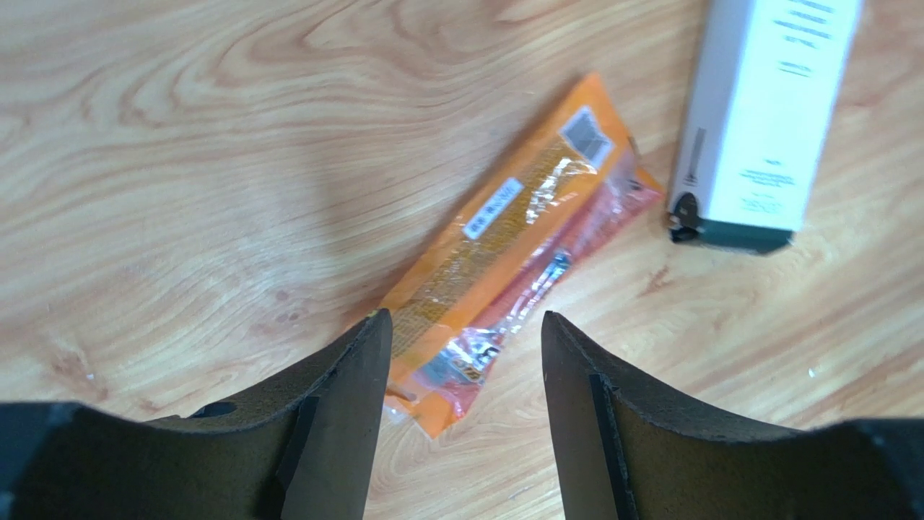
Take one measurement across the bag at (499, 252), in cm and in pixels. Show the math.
Real size ≈ 5.8 cm
Endpoints: (455, 213), (546, 294)
Size in pixels = √((546 − 455)² + (294 − 213)²) = 122 px
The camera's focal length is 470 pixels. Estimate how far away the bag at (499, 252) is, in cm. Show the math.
Distance from the camera = focal length × real size / size in pixels = 470 × 5.8 / 122 = 22.3 cm
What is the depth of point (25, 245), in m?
0.19
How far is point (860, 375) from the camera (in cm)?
31.5
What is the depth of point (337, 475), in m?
0.09
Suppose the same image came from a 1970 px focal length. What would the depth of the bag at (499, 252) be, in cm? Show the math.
Distance from the camera = focal length × real size / size in pixels = 1970 × 5.8 / 122 = 93.7 cm
